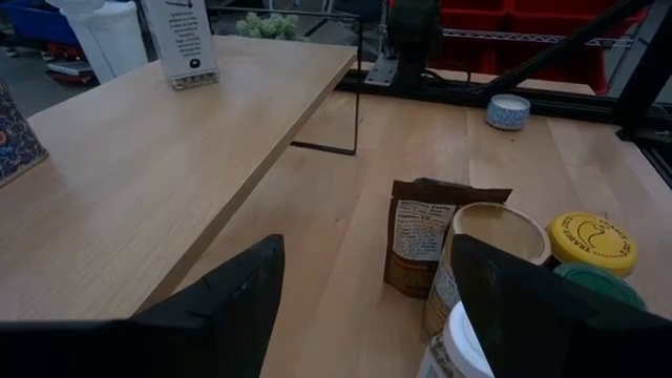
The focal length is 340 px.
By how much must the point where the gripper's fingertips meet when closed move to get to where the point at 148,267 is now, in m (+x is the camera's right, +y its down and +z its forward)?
(-0.091, 0.013, 0.035)

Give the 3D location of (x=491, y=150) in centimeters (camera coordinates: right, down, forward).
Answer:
(22.9, -6.2, 50.4)

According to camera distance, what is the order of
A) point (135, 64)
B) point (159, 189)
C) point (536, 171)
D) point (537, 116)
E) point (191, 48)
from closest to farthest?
point (159, 189)
point (191, 48)
point (536, 171)
point (537, 116)
point (135, 64)

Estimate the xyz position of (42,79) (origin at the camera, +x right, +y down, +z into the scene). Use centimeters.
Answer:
(-247.1, -94.3, 281.0)

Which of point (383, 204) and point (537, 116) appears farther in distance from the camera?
point (537, 116)

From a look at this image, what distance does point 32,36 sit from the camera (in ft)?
8.79

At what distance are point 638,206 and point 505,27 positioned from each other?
1.68m

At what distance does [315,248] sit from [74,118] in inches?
9.08

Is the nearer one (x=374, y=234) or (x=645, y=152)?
(x=374, y=234)

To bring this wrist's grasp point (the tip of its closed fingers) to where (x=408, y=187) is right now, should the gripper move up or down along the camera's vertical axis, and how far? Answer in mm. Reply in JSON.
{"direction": "up", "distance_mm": 22}

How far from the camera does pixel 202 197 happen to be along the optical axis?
181mm

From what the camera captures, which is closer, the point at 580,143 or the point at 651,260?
the point at 651,260

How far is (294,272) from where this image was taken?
0.33 m

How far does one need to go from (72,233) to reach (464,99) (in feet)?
1.99

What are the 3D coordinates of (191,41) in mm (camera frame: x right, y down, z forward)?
(-126, -129, 289)

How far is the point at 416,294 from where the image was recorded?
30.3 cm

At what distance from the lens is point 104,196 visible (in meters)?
0.18

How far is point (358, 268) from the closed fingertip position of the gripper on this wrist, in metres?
0.23

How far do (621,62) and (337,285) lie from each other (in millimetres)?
2602

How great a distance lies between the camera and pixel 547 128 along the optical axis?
0.56 metres

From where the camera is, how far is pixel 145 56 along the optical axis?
2581 mm

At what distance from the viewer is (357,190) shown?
42.6cm

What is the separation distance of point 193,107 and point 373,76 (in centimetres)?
46.4

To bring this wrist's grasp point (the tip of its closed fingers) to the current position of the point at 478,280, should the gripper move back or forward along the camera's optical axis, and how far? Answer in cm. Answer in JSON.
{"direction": "back", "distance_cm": 2.0}

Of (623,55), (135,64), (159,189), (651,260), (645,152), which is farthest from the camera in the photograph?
(135,64)

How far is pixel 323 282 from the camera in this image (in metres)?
0.32

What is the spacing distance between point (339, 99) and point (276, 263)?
1.908 feet
